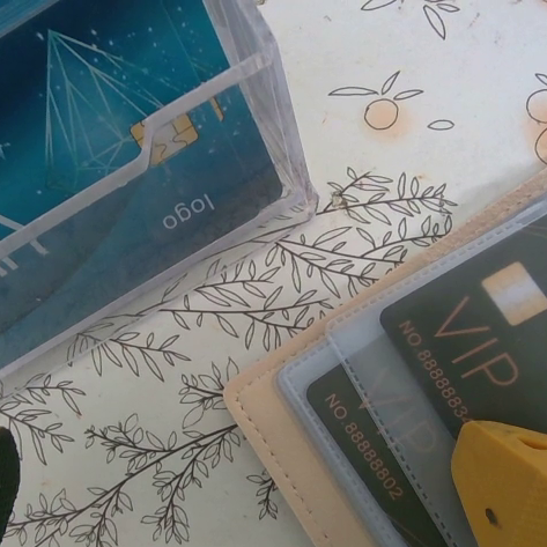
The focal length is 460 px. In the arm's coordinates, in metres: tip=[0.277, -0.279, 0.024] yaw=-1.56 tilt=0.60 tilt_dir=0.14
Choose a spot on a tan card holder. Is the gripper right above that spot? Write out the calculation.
Tan card holder: pixel (290, 444)
Spot straight below the gripper: (240, 433)
Offset right in the image ≈ 0.012 m
Offset up in the image ≈ -0.002 m
Image right, in the arm's axes = (cos(yaw), sin(yaw)) = (cos(-1.56), sin(-1.56)) = (0.011, -1.000)
Image up, in the arm's axes = (-sin(yaw), cos(yaw)) = (1.000, 0.011)
Move = offset right * image right + offset up * image up = 0.012 * (0.011, -1.000) + (-0.002) * (1.000, 0.011) = (-0.002, -0.012) m
New position = tip + move = (0.277, -0.279) + (-0.002, -0.012) = (0.275, -0.291) m
Length of the move = sqrt((-0.002)^2 + (-0.012)^2) = 0.012 m
Lined up (within 0.02 m)? 0.012 < 0.02, so yes
